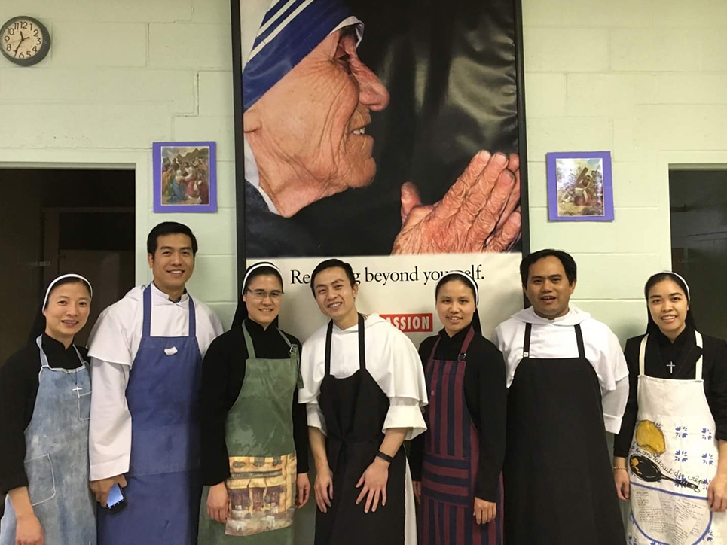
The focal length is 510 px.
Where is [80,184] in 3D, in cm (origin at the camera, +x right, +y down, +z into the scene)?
(-203, -63, 364)

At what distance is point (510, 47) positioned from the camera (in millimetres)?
2110

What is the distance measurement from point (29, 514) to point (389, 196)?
160cm

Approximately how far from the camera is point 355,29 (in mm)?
2092

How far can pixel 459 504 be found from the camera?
1.66 meters

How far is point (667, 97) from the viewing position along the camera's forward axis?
7.08 feet

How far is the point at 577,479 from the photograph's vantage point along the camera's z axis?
5.53ft

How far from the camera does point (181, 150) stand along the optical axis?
2.08 meters

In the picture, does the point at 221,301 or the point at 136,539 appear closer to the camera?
the point at 136,539

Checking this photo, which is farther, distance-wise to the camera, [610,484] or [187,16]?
[187,16]

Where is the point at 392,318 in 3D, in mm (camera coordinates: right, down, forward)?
(120, 189, 2062)

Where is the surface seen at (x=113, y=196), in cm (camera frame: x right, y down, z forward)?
(-186, -57, 377)

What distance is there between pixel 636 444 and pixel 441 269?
965 millimetres

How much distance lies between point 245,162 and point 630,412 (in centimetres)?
177

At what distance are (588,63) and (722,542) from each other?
189 cm

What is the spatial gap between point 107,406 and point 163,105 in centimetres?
122

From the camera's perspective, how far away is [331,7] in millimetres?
2097

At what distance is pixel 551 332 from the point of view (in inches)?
70.5

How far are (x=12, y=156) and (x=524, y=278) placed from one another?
2097 mm

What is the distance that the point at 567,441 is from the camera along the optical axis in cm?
171

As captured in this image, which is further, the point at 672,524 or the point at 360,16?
the point at 360,16
